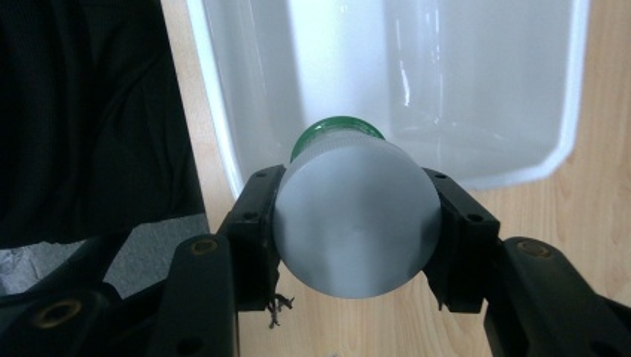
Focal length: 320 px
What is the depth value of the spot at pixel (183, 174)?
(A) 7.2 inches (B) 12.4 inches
(B) 12.4 inches
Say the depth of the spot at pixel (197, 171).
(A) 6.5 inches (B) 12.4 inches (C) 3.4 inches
(B) 12.4 inches
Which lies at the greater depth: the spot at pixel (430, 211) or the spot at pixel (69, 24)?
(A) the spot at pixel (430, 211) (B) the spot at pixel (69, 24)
(B) the spot at pixel (69, 24)
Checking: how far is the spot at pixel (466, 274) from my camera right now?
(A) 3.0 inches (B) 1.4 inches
(A) 3.0 inches
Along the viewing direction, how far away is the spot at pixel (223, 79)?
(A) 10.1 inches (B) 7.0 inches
(A) 10.1 inches
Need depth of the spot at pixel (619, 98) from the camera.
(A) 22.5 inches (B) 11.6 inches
(B) 11.6 inches
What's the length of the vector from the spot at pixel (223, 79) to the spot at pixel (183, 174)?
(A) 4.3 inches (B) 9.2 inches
(A) 4.3 inches
